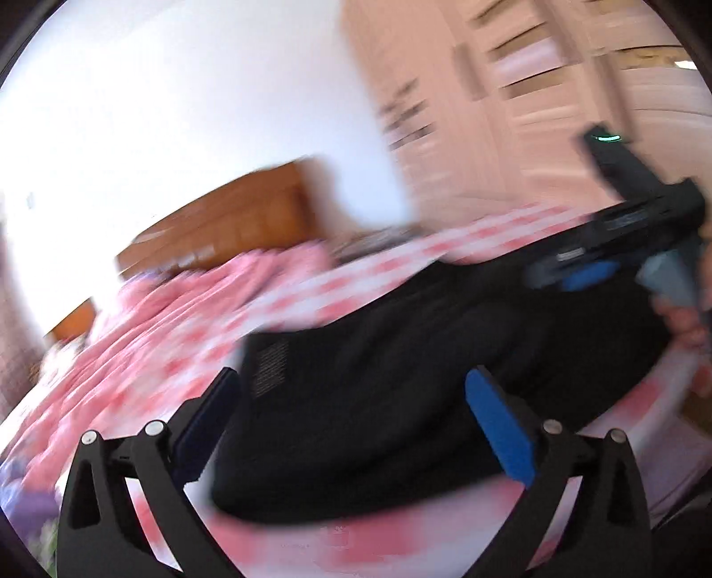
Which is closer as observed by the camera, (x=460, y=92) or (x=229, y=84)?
(x=460, y=92)

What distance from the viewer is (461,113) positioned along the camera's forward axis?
2.698ft

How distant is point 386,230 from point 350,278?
1.388 meters

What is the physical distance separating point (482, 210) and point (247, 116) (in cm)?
167.2

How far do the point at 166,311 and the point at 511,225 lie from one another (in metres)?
1.377

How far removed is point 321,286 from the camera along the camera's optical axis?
0.559 meters

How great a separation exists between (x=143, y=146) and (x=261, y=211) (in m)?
1.292

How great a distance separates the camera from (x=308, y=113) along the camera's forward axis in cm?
159.9

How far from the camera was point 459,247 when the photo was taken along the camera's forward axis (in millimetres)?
508

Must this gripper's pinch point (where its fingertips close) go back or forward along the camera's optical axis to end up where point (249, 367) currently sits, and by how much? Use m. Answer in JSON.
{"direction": "forward", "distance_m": 0.137}

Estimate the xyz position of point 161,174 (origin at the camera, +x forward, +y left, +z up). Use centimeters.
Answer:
(160.1, 151.0, 91.3)

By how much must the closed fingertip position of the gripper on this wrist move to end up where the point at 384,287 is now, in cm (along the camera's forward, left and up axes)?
(32.6, -4.9, 4.1)

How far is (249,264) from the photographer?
4.509 feet

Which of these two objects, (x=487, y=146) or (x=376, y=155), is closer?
(x=487, y=146)

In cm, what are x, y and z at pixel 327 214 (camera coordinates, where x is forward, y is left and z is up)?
(187.6, 19.4, 54.9)

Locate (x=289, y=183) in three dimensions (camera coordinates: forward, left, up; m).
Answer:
(1.659, 0.430, 0.710)

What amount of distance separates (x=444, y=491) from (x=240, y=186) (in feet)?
6.305

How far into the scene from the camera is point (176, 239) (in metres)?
1.674

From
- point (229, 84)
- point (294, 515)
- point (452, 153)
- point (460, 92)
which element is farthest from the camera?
point (229, 84)

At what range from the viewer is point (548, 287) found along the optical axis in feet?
0.543

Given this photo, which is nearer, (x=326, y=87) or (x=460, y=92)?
(x=460, y=92)

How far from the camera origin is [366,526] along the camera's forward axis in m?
0.133

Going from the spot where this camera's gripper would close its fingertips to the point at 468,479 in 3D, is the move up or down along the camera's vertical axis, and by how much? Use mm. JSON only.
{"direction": "down", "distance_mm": 91}

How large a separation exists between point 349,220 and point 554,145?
60.18 inches

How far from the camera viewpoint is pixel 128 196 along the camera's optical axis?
1.603 m

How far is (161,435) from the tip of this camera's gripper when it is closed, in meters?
0.093

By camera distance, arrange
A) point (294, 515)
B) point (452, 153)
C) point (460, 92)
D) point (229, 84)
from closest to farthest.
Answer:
point (294, 515), point (460, 92), point (452, 153), point (229, 84)
